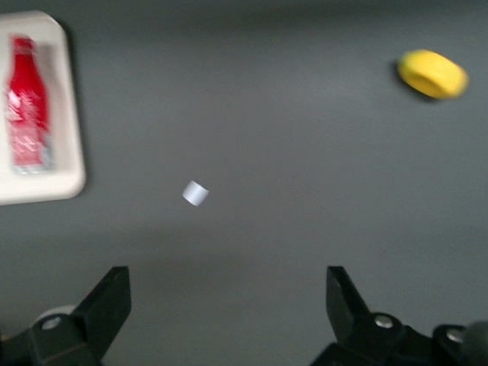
Input: how long the bottle is in centimetres?
Output: 20.1 cm
Input: Can you tell how far the bottle is from the camera in centimetres?
Output: 47.9 cm
